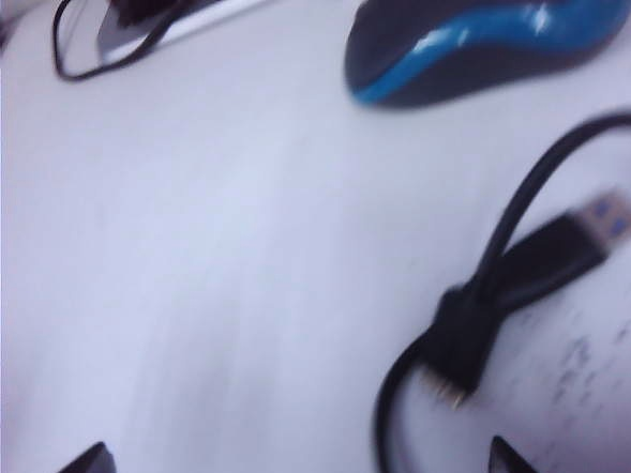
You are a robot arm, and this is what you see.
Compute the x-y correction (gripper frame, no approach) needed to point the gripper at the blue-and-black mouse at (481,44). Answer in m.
The in-plane displacement from the gripper axis to the blue-and-black mouse at (481,44) amounts to 0.047 m right and 0.059 m up.
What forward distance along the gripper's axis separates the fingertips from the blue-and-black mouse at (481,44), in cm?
9.7 cm or so.
